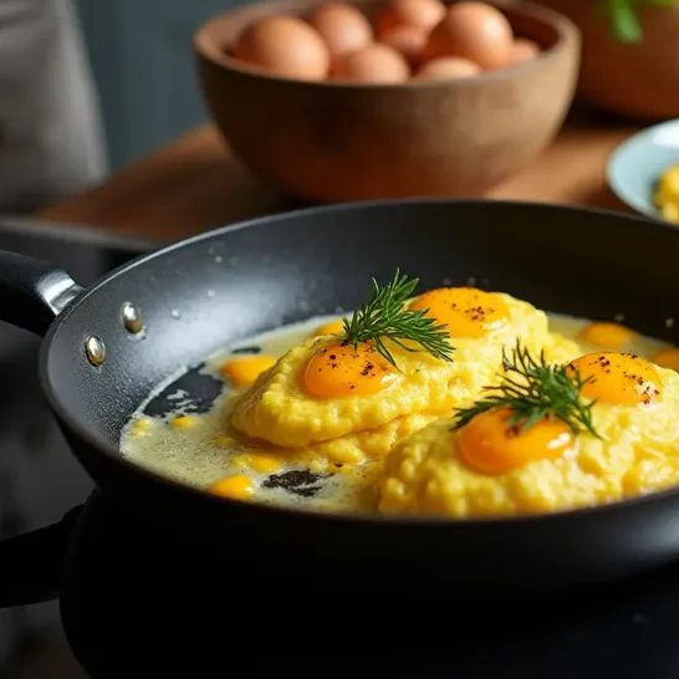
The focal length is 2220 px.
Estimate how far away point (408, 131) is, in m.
1.136
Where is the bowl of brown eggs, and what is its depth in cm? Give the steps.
Position in the image: (388, 90)
Edge pixels: (202, 90), (575, 86)
Size in pixels = √((575 - 202)² + (90 - 86)²) = 373 px
Real size ≈ 19.6 cm
Distance = focal length · real size / size in pixels = 2220 · 19.6 / 373 = 116.7 cm
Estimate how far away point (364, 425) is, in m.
0.881
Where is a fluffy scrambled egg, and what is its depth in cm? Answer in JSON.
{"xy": [560, 455], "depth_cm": 80.7}
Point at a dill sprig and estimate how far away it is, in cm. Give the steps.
Position in the image: (535, 394)
Edge pixels: (457, 409), (593, 399)
Size in pixels = √((593 - 457)² + (409 - 399)²) = 136 px
Real size ≈ 5.1 cm
Distance = focal length · real size / size in pixels = 2220 · 5.1 / 136 = 83.2 cm
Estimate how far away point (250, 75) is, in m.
1.140
